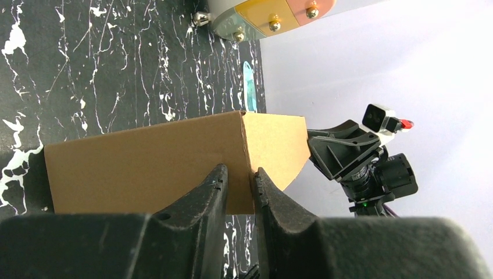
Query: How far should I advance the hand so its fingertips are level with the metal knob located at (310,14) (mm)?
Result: 403 mm
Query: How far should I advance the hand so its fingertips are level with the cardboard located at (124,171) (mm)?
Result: 14 mm
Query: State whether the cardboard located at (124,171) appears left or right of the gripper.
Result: left
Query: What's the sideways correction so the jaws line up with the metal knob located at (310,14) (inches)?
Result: right: 5 in
